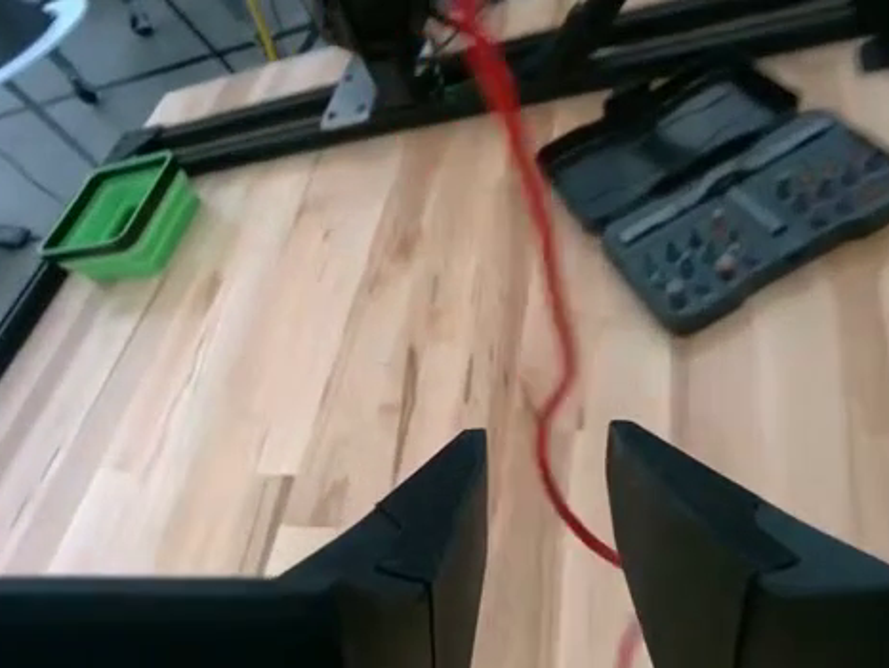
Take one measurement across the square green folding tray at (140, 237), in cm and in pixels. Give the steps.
Actual size ≈ 13.4 cm
Edges: (89, 276), (170, 156)
Size in pixels = √((170 − 89)² + (276 − 156)²) = 145 px
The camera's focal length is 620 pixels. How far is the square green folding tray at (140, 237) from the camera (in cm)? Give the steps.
Depth = focal length × actual size / size in pixels = 620 × 13.4 / 145 = 57.3 cm
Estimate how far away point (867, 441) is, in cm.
28.2
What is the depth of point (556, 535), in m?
0.307
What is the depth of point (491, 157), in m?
0.490
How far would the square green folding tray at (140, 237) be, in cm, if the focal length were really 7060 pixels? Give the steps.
Depth = focal length × actual size / size in pixels = 7060 × 13.4 / 145 = 652.4 cm
